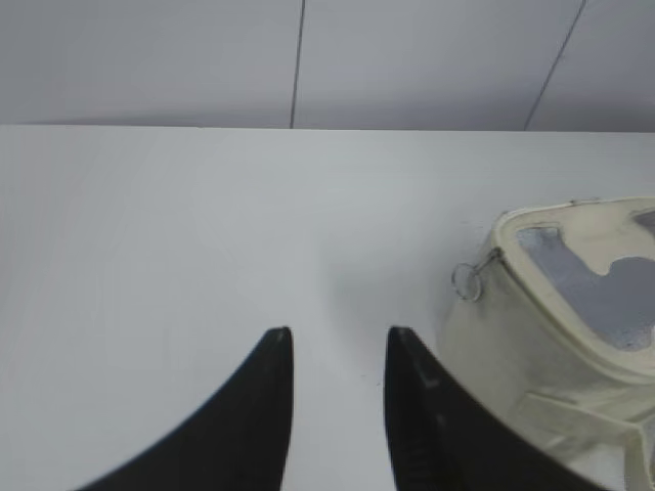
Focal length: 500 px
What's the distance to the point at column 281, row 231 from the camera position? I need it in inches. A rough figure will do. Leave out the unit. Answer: 21
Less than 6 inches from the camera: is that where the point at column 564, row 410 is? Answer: No
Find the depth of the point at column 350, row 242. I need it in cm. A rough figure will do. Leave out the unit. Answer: 53
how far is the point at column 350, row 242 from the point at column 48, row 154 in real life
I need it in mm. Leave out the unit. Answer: 354
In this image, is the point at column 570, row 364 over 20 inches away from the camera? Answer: No
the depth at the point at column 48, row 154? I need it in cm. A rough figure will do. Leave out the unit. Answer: 57
